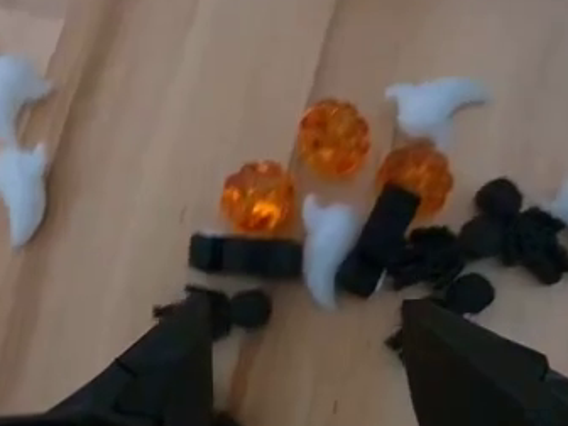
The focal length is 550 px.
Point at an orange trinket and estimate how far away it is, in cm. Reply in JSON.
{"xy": [259, 188], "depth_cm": 16.6}
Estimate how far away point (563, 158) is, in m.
0.174
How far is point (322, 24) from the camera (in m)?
0.188
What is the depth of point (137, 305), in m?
0.173
